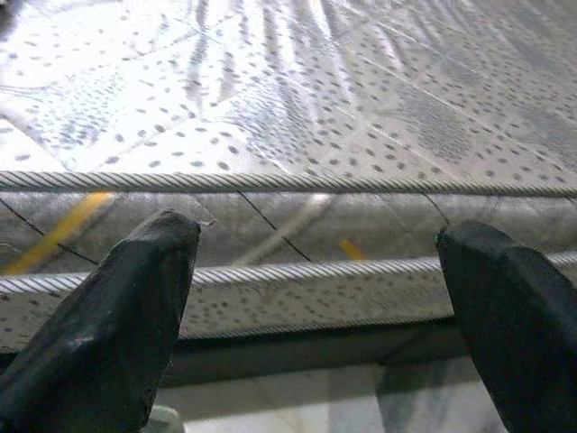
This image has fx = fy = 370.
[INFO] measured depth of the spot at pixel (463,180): 0.313 meters
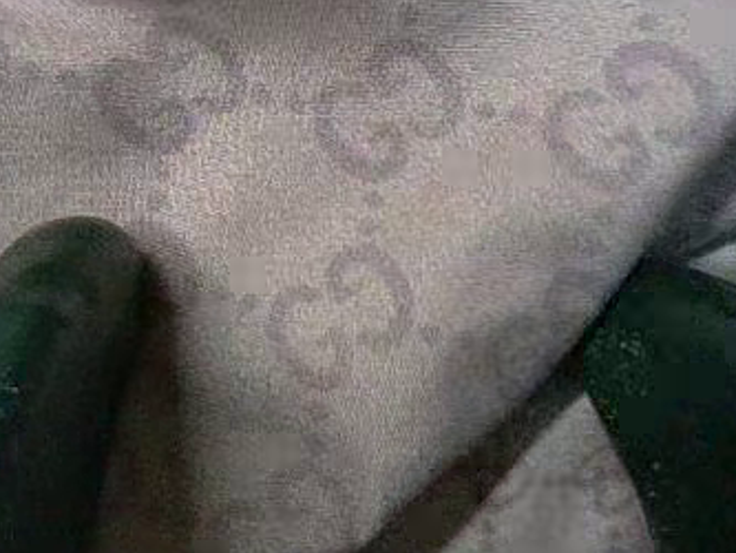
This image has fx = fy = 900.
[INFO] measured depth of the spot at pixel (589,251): 0.090 meters
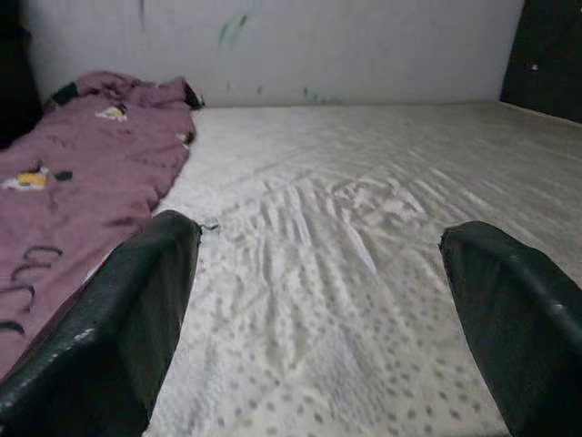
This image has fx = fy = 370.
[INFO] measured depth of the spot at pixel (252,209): 0.661 meters
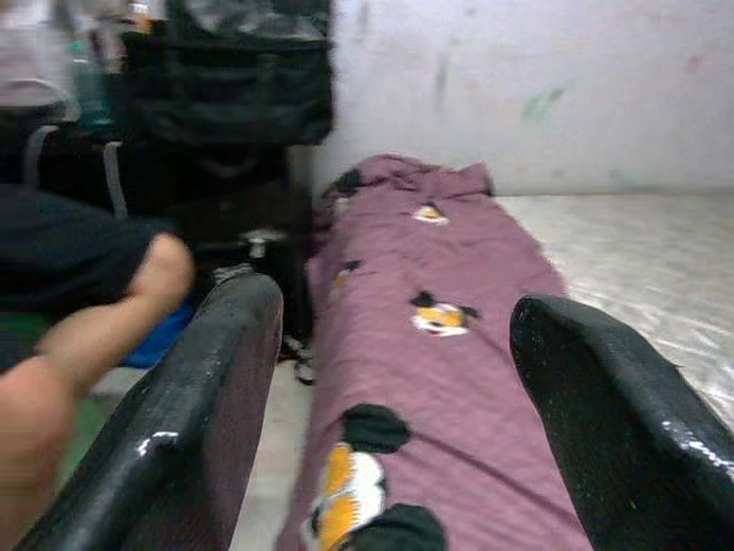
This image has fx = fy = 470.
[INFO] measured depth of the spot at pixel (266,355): 0.090 meters
